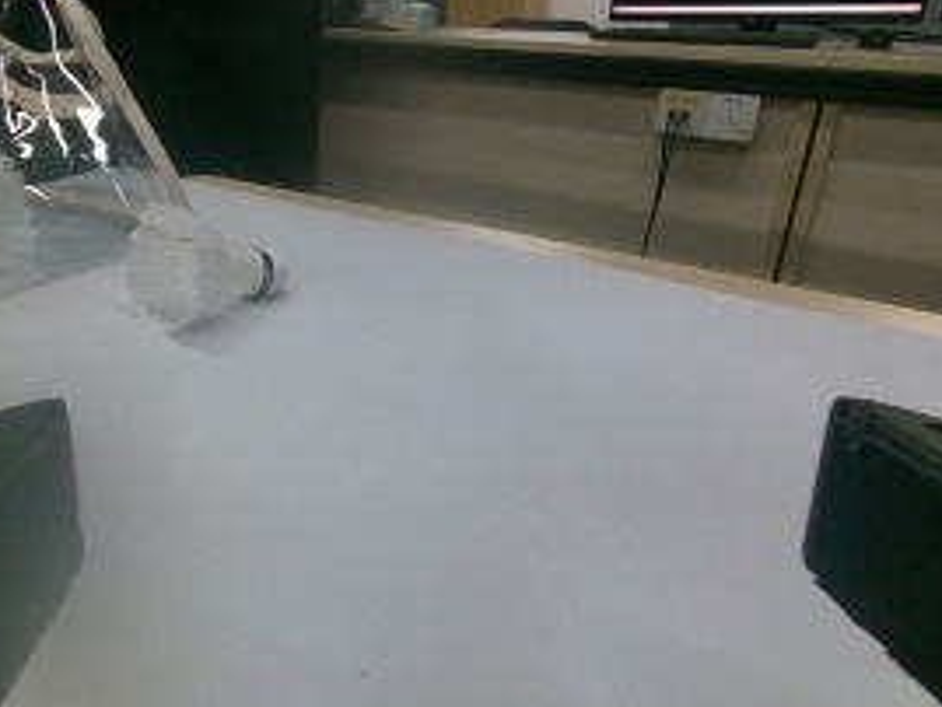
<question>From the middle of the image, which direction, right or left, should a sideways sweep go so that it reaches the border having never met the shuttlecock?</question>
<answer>right</answer>
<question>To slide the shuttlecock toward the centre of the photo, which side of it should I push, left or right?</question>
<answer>left</answer>
